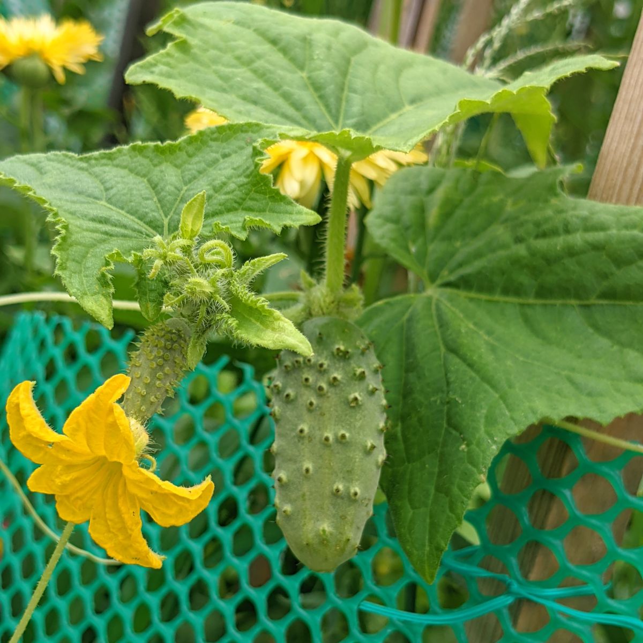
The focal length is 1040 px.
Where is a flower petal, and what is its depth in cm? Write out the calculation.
Pixel: (120, 525)
Edge pixels: (112, 465), (137, 563)
Size in the image = sqrt((137 - 112)^2 + (563 - 465)^2) = 101 px
True size ≈ 2.6 cm
Depth = focal length * true size / size in the image = 1040 * 2.6 / 101 = 26.8 cm
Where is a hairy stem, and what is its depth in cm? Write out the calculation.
Pixel: (337, 226)
Edge pixels: (333, 292), (342, 157)
Size in the image = sqrt((342 - 333)^2 + (292 - 157)^2) = 135 px
True size ≈ 4.4 cm
Depth = focal length * true size / size in the image = 1040 * 4.4 / 135 = 33.9 cm
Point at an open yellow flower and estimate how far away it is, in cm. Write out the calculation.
Pixel: (101, 471)
Edge pixels: (12, 392), (172, 525)
Size in the image = sqrt((172 - 12)^2 + (525 - 392)^2) = 208 px
True size ≈ 5.3 cm
Depth = focal length * true size / size in the image = 1040 * 5.3 / 208 = 26.5 cm
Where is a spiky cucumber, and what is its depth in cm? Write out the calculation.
Pixel: (327, 442)
Edge pixels: (321, 569), (334, 319)
Size in the image = sqrt((334 - 321)^2 + (569 - 319)^2) = 250 px
True size ≈ 7.3 cm
Depth = focal length * true size / size in the image = 1040 * 7.3 / 250 = 30.4 cm
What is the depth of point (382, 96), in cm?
35.8
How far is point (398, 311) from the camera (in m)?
0.354
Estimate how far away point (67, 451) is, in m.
0.269
